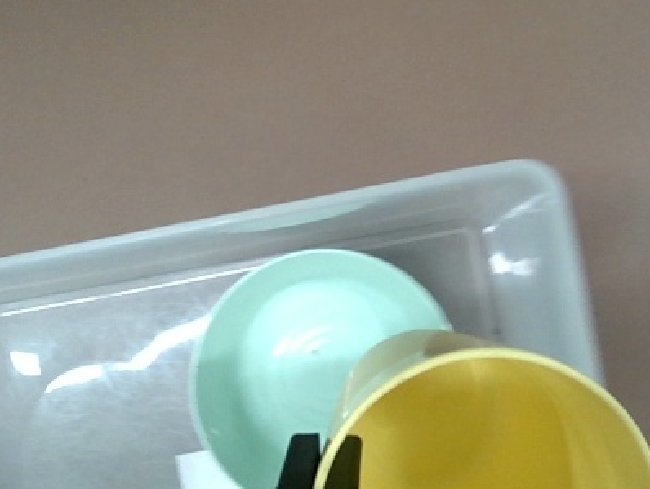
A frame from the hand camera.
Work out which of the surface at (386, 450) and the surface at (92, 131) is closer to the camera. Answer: The surface at (386, 450)
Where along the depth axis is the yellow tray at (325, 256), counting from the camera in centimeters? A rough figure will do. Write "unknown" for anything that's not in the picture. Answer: unknown
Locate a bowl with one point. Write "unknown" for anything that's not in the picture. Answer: (284, 365)
